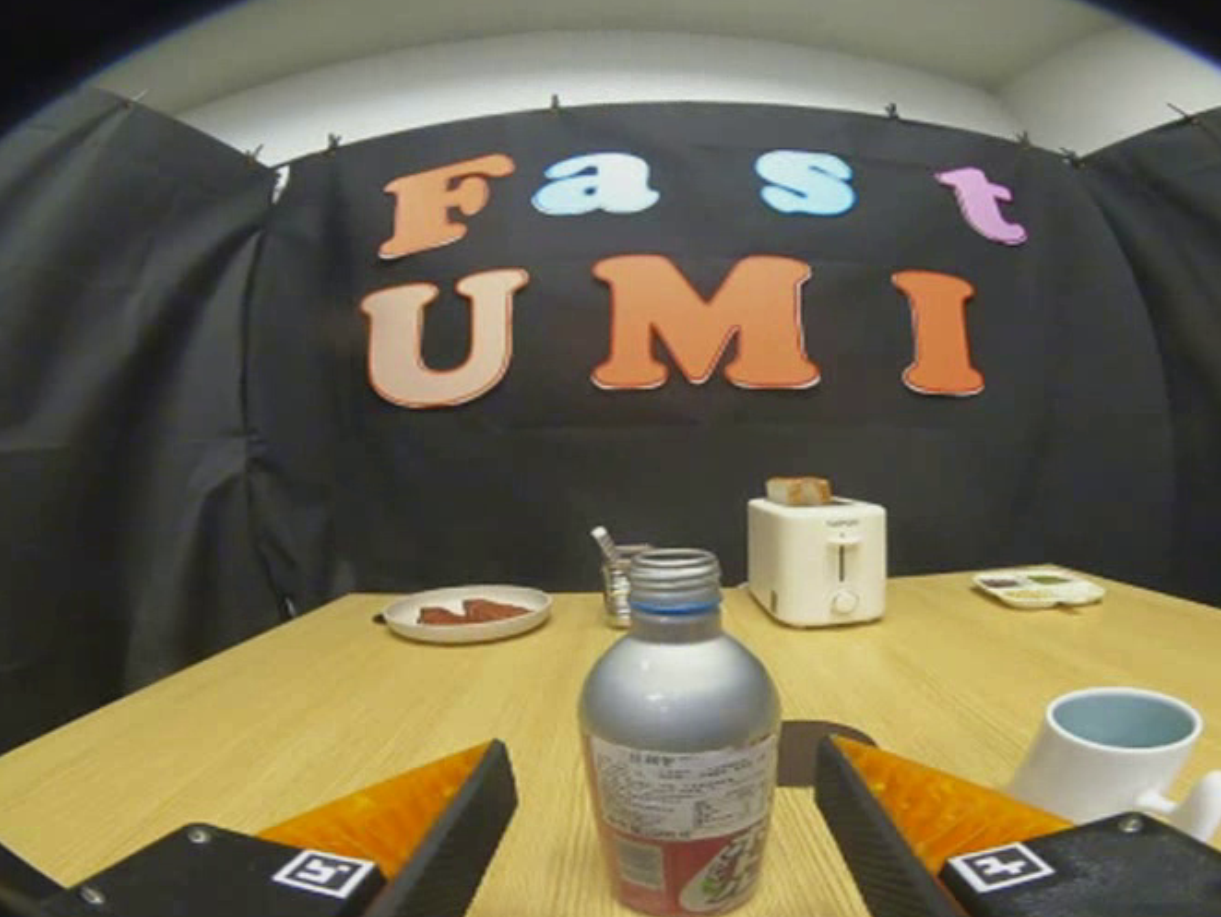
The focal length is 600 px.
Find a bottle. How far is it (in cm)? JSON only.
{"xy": [679, 742], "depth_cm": 16.2}
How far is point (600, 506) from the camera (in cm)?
80.6
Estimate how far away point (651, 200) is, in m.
0.73
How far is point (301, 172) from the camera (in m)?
0.72
